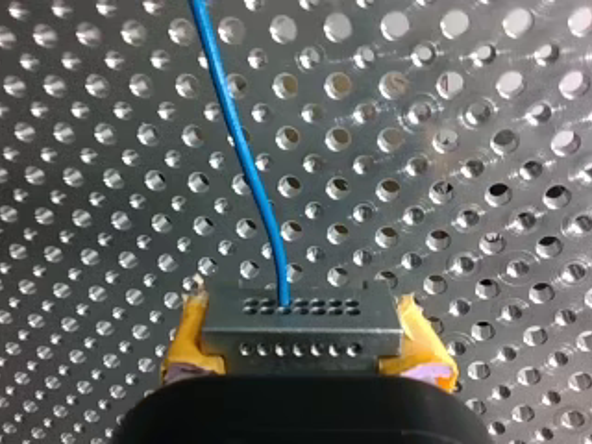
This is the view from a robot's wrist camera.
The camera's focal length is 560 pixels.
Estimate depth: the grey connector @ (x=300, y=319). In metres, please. Roughly 0.114 metres.
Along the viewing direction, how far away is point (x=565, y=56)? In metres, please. Roughly 0.188 metres.
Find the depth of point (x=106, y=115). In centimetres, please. Roughly 23.6 centimetres.
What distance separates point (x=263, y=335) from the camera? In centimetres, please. Roughly 11.1 centimetres.
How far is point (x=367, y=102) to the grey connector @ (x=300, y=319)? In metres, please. Roughly 0.117 metres.
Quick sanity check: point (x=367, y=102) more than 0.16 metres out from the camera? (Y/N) Y.
